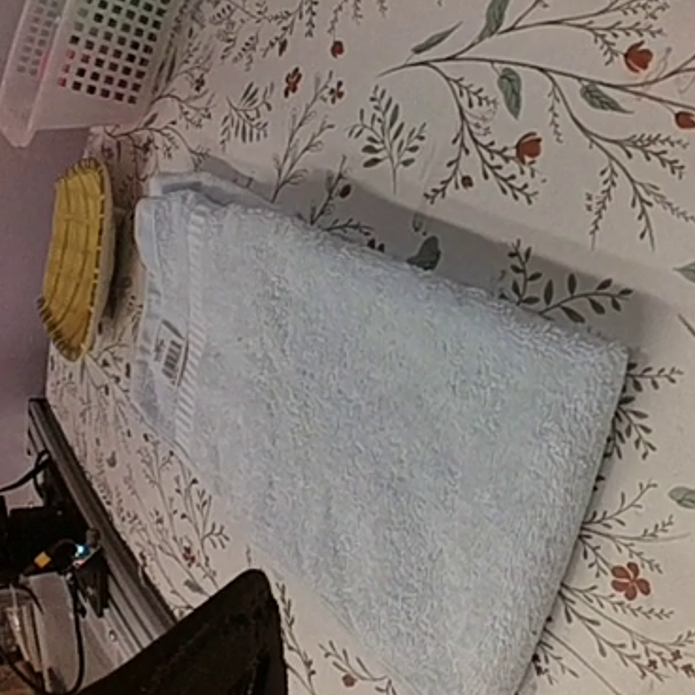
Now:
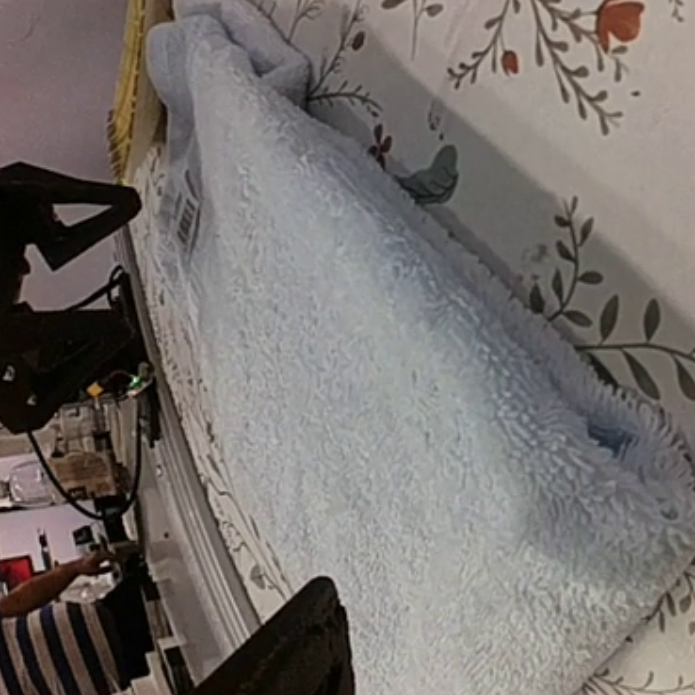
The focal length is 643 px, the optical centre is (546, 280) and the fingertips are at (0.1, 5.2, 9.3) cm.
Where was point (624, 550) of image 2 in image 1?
[590, 364]
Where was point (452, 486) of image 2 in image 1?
[477, 409]
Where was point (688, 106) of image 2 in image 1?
[571, 179]
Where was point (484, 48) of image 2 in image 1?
[448, 177]
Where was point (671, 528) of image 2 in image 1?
[611, 346]
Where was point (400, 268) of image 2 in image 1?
[431, 286]
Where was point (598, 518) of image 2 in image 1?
[574, 353]
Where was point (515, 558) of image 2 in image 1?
[531, 409]
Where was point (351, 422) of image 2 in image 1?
[381, 425]
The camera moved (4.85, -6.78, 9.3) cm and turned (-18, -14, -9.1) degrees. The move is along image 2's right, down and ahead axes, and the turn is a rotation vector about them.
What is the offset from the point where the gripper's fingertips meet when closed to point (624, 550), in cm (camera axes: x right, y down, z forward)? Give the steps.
Same point in image 1: (590, 364)
Lens distortion: significant, but it mostly cancels in the depth
With the camera's turn undone = (590, 364) rotated by (18, 14, 9.1) degrees = (757, 179)
Shift in y = 179 - 550 = -371 px
Pixels from centre = 179 - 280 = -101 px
Depth = (focal length * move down - pixels from centre * move ahead) / shift = (643 * (-6.78) - (-101) * 9.3) / (-371) = (-4359.54 - (-939.3)) / (-371) = -3420.24 / (-371) = 9.2 cm
Right of the camera ~ 1.2 cm
Down from the camera ~ 4.1 cm
Offset = (right, down, depth) - fingertips = (1.2, 4.1, 9.2) - (0.1, 5.2, 9.3) = (1.1, -1.1, -0.1) cm
Between the fingers? maybe
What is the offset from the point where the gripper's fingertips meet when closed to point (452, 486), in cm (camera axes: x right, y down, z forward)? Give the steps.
Same point in image 1: (477, 409)
Lens distortion: small
With the camera's turn undone = (477, 409) rotated by (18, 14, 9.1) degrees = (632, 205)
Shift in y = 205 - 486 = -281 px
Pixels from centre = 205 - 280 = -75 px
Depth = (focal length * move down - pixels from centre * move ahead) / shift = (643 * (-6.78) - (-75) * 9.3) / (-281) = (-4359.54 - (-697.5)) / (-281) = -3662.04 / (-281) = 13.0 cm
Right of the camera ~ -2.0 cm
Down from the camera ~ 4.4 cm
Offset = (right, down, depth) - fingertips = (-2.0, 4.4, 13.0) - (0.1, 5.2, 9.3) = (-2.1, -0.8, 3.7) cm
Between the fingers? no
